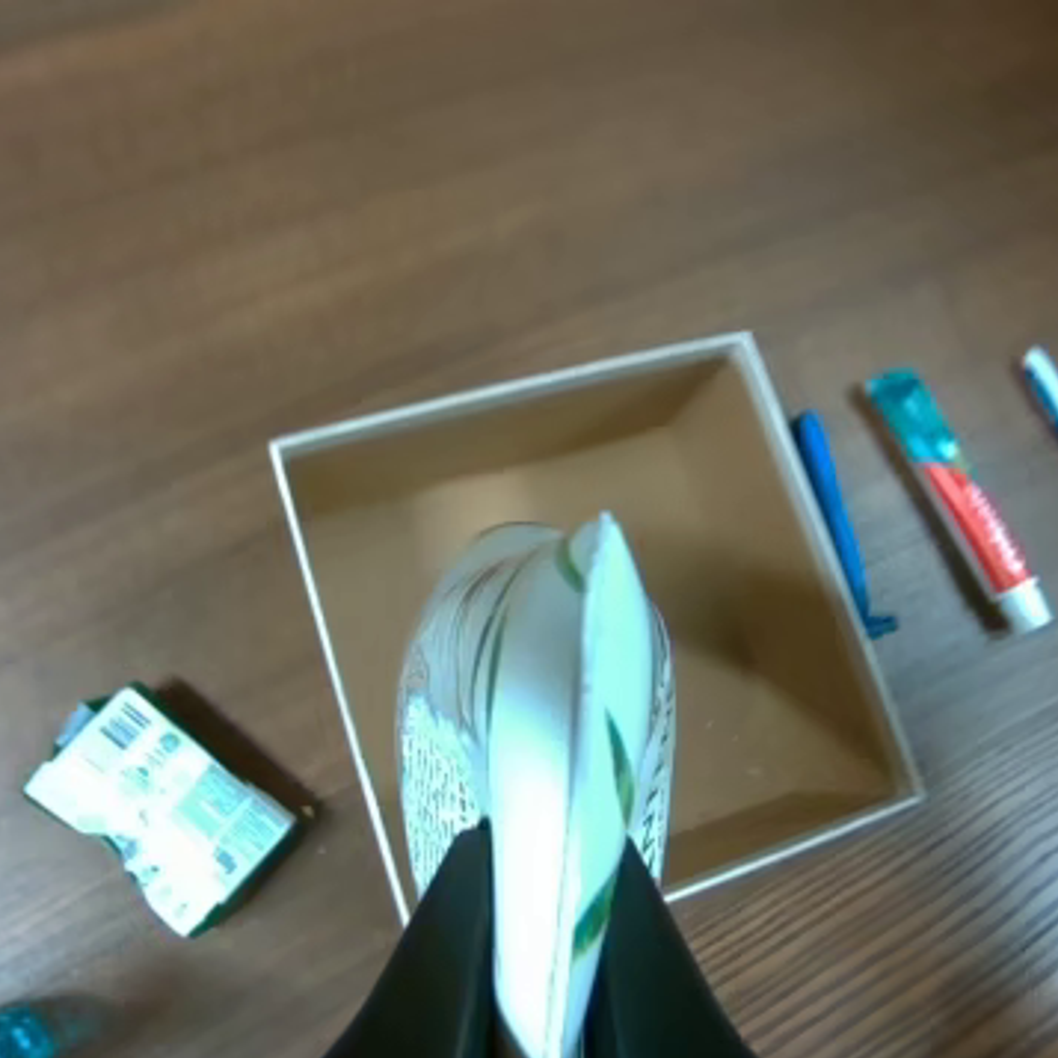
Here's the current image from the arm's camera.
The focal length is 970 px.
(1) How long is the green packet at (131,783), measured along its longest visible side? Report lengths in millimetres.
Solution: It's about 93 mm long.
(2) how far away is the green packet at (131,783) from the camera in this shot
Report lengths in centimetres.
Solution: 36.1 cm, roughly.
